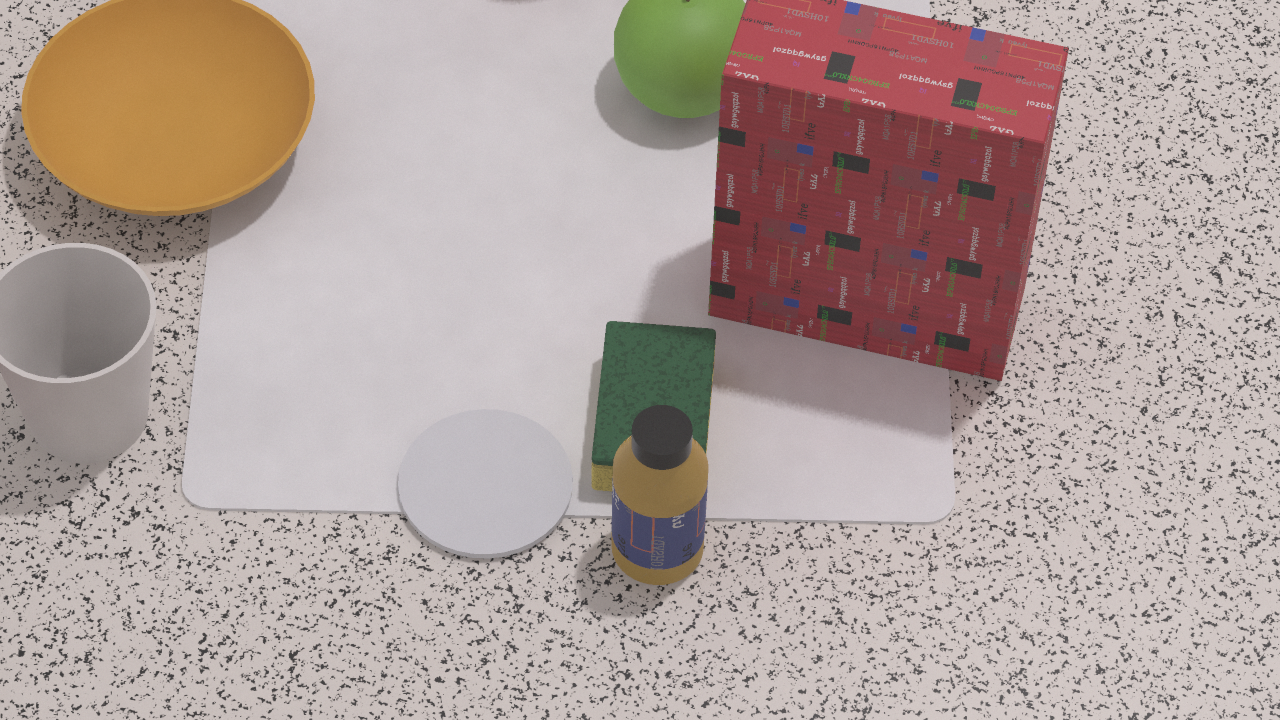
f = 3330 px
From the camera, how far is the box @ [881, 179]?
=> 1.67 meters
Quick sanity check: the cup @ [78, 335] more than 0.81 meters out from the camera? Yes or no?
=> yes
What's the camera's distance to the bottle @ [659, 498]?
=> 1.64 meters
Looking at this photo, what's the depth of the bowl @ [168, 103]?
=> 1.88 meters
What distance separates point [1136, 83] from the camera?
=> 1.91 meters
